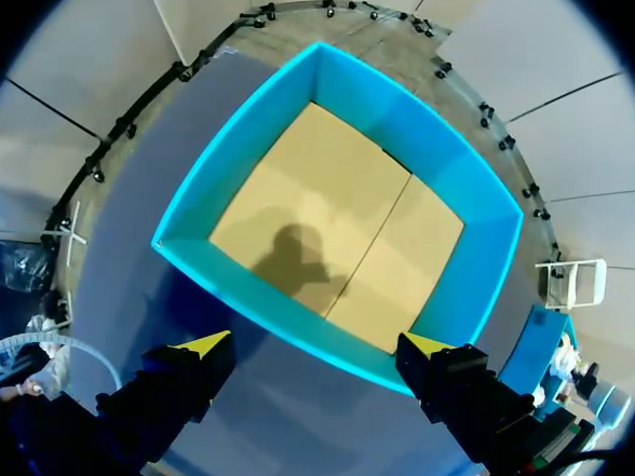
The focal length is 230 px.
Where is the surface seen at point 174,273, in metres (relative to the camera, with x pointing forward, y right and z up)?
(0.306, -0.225, -0.053)

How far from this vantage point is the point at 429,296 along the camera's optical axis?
357 mm

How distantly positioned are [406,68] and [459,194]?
5.224ft

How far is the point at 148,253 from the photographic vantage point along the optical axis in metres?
0.300

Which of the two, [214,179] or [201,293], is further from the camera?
[201,293]

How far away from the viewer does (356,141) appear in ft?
1.135

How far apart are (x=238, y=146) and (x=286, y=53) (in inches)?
57.26

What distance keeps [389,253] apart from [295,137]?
23.4cm

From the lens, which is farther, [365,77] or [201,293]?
[201,293]

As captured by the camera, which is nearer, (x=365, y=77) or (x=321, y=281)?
(x=365, y=77)

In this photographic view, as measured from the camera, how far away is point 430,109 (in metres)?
0.218

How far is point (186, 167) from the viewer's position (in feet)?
1.027

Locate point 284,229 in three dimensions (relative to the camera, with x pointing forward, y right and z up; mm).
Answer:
(328, -48, 13)

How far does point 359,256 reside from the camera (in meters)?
0.342

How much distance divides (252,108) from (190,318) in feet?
1.023

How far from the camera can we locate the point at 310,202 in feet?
1.097

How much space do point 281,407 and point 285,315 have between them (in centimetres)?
23.2

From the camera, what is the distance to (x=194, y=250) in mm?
229

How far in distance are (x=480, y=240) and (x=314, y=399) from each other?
39.1cm

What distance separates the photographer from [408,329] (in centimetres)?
35.0

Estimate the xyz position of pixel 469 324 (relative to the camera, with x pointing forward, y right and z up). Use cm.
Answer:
(23.8, 20.2, -11.2)
